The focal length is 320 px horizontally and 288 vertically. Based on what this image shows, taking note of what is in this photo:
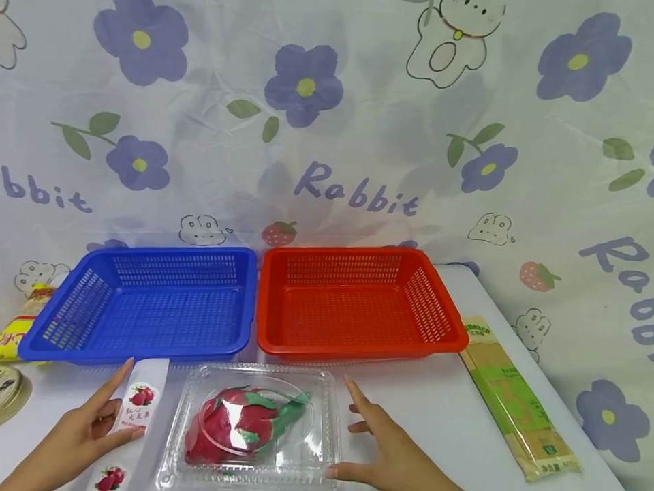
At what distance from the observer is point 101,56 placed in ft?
1.336

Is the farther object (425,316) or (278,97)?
(425,316)

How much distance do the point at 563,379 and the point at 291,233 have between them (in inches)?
22.57

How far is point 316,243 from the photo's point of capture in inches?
26.71

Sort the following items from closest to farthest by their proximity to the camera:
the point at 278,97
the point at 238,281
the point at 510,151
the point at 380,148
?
the point at 278,97 < the point at 380,148 < the point at 510,151 < the point at 238,281

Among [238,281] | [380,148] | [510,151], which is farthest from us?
[238,281]

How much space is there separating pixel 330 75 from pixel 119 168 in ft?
1.271

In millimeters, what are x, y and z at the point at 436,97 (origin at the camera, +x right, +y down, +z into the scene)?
(166, -251, 495)

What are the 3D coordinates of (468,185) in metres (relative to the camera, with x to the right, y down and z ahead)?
(0.272, -0.129, 0.631)

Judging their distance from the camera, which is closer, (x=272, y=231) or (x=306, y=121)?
(x=306, y=121)

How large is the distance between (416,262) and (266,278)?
1.066 ft

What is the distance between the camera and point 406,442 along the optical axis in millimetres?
371

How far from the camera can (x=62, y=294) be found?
52.8 cm

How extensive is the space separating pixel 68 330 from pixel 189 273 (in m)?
0.234

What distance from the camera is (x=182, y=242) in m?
0.641

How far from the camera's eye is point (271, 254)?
638mm

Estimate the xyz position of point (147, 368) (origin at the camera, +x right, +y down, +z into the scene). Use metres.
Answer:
(-0.257, 0.195, 0.433)

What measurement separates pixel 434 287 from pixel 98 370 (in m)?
0.636

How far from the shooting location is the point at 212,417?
409mm

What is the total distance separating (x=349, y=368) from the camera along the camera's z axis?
576mm

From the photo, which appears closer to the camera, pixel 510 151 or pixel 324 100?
pixel 324 100

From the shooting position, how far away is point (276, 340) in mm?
607

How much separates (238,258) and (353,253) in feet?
0.810
